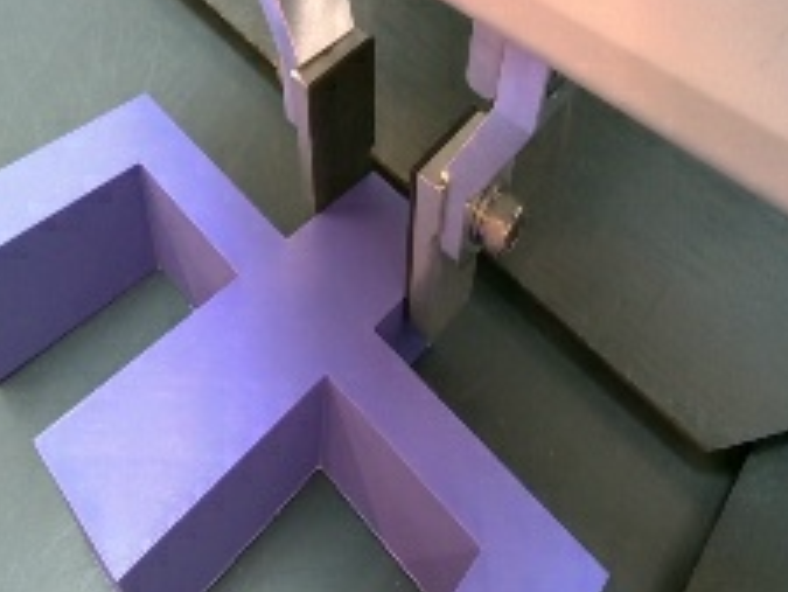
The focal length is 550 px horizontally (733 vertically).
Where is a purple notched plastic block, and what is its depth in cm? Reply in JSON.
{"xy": [285, 369], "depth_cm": 12.3}
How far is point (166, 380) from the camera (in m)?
0.12
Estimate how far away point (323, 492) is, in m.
0.14
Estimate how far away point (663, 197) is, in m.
0.15
